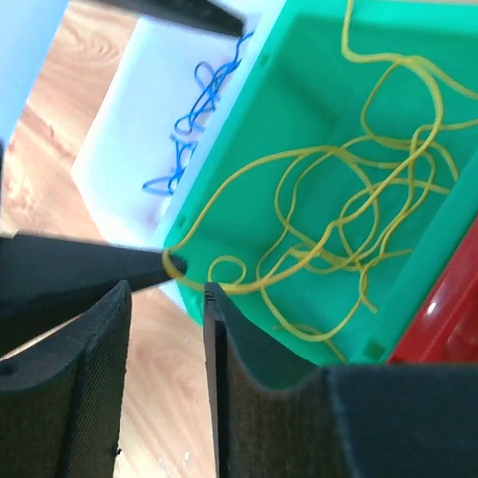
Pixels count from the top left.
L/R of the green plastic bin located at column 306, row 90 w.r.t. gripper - right
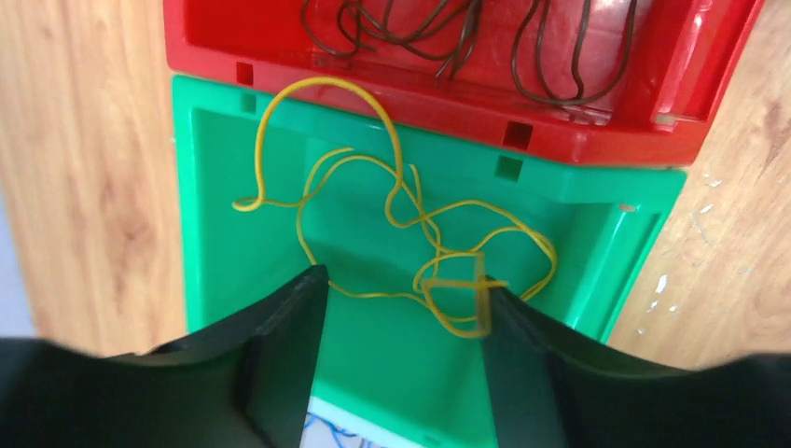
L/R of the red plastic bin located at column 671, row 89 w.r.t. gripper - right
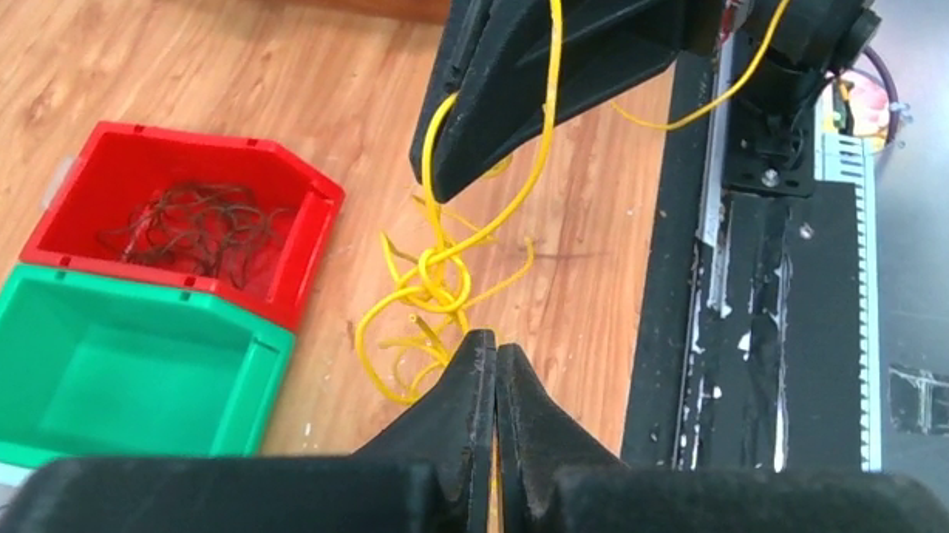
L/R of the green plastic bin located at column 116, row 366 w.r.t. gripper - left
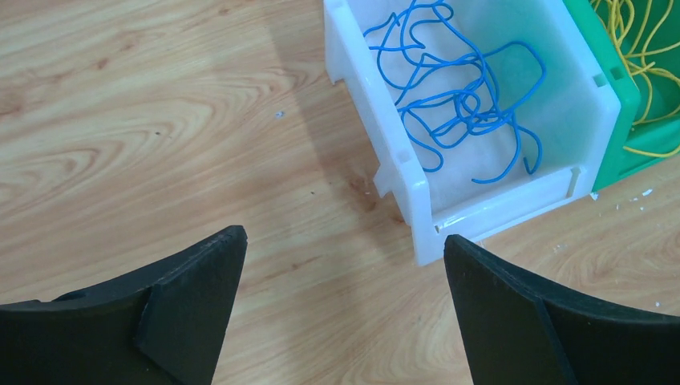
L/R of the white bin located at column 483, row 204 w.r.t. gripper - right
